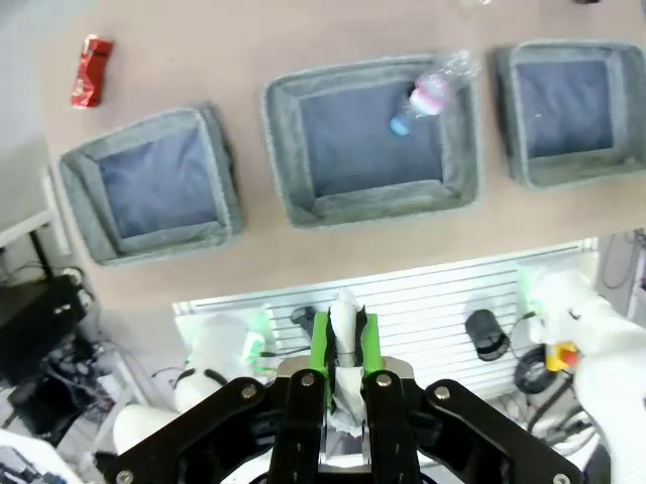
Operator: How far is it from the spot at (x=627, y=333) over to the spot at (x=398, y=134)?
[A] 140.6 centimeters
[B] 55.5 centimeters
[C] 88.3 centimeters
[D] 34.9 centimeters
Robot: B
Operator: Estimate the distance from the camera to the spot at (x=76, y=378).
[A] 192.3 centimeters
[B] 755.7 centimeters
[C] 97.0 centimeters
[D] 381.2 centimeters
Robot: A
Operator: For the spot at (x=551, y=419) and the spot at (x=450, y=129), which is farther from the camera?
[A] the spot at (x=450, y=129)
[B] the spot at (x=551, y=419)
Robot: B
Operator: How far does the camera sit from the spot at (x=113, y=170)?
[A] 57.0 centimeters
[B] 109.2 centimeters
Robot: A
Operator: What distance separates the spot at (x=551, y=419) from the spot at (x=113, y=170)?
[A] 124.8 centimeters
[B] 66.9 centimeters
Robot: A
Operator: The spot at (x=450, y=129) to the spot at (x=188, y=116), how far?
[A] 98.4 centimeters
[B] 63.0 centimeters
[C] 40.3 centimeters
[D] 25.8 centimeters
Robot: C
